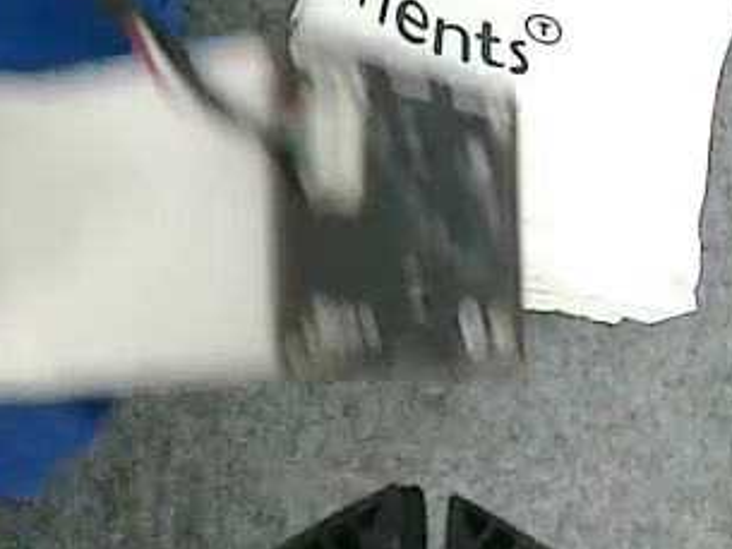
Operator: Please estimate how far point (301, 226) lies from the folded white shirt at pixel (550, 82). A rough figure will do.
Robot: 223 mm
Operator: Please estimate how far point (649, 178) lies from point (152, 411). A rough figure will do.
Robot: 165 mm
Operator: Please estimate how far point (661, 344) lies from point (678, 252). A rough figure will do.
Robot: 45 mm
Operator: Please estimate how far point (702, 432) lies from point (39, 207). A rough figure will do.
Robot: 287 mm
